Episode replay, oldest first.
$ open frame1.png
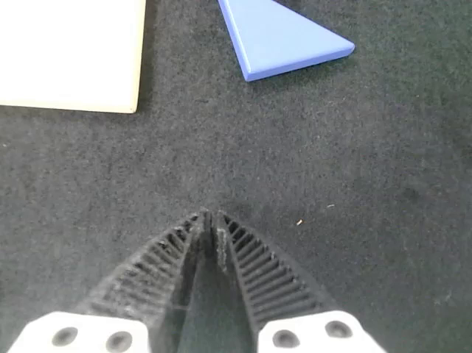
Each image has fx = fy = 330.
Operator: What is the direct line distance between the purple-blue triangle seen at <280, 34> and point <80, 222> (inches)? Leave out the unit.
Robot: 4.6
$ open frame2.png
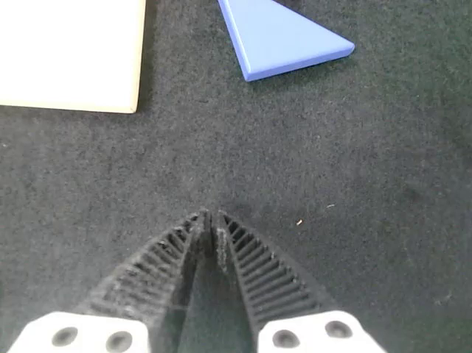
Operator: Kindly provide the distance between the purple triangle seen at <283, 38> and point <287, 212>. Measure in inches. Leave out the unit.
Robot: 2.9
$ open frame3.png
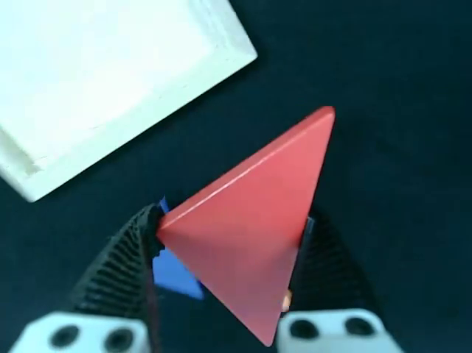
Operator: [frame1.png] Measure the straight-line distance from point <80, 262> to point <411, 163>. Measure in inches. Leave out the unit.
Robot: 5.8
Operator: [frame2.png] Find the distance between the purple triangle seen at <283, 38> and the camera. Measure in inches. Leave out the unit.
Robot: 5.6
